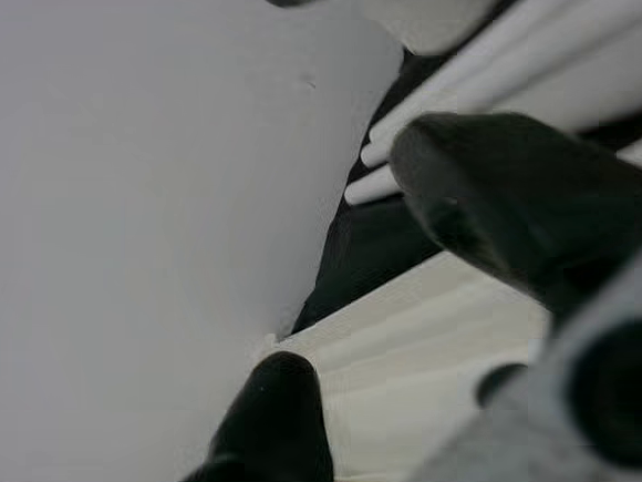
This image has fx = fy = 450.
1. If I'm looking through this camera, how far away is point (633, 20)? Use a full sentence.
The distance between the lens and point (633, 20) is 0.144 m.
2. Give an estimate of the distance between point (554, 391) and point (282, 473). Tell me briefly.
Straight-line distance, point (554, 391) to point (282, 473): 0.040 m.
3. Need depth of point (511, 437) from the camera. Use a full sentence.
The camera is separated from point (511, 437) by 0.066 m.
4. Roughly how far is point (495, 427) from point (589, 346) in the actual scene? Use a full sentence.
A string stretched from point (495, 427) to point (589, 346) would measure 0.020 m.
